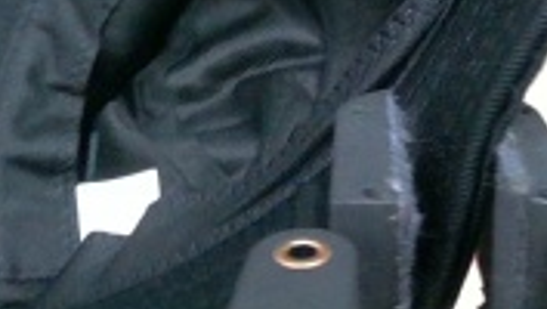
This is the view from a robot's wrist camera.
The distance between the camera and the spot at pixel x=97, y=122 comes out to 10.6 inches.
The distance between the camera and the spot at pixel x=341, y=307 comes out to 2.5 inches.
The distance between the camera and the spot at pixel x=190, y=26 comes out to 11.0 inches.
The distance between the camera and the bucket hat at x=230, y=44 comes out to 10.8 inches.
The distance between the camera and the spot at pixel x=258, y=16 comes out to 10.9 inches.
